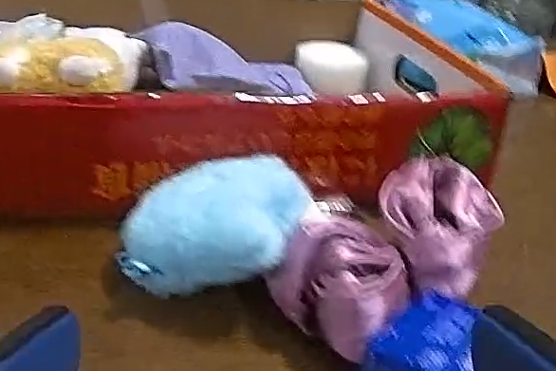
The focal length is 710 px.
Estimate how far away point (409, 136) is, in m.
0.39
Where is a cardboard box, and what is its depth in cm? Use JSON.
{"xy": [21, 157], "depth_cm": 33.0}
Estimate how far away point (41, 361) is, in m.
0.12
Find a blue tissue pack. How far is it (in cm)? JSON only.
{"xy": [416, 367], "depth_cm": 24.7}
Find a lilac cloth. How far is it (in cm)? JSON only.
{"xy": [442, 213], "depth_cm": 32.6}
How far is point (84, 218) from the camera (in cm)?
35.6
